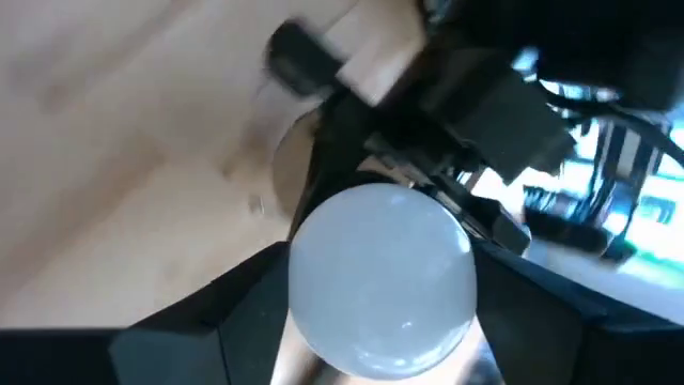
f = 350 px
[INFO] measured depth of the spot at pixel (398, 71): 486 millimetres
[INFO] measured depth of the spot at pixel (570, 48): 164 millimetres
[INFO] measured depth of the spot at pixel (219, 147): 324 millimetres
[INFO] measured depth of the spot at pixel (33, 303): 251 millimetres
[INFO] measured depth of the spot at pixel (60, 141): 239 millimetres
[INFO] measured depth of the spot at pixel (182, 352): 48 millimetres
